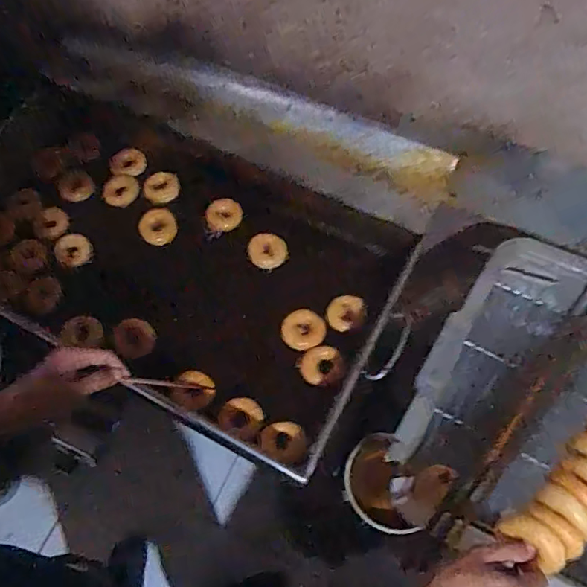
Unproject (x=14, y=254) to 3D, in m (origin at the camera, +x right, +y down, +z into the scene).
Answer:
(-0.538, -0.074, 0.925)

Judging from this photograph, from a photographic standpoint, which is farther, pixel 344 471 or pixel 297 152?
pixel 344 471

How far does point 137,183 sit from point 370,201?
0.473 m

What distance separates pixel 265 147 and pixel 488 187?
0.401 metres

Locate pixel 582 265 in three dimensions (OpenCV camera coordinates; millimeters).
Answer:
(444, -41, 825)

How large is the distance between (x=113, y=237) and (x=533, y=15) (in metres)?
0.769

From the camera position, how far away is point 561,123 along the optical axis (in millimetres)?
781

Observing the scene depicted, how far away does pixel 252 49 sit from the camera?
87.4 centimetres

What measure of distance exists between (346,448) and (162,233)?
0.594 m

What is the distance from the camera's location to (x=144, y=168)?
1.036 m

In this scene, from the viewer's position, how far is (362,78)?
846 mm

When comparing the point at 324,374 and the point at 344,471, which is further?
the point at 344,471

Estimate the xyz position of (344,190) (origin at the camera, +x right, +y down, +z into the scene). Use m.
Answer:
(0.091, -0.189, 0.954)

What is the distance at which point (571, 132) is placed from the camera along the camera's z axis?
788mm

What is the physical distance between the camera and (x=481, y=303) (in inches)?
36.46

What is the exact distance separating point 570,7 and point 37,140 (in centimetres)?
92.1

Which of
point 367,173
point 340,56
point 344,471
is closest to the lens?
point 340,56

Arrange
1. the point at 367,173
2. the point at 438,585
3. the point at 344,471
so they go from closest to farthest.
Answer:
the point at 438,585 < the point at 367,173 < the point at 344,471

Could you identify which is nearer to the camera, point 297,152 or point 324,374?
point 324,374

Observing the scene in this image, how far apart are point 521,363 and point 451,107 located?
44.1 centimetres

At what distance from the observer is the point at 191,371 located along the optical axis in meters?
0.873

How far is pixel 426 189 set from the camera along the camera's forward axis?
3.008 feet

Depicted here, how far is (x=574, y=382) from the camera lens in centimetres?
87.8
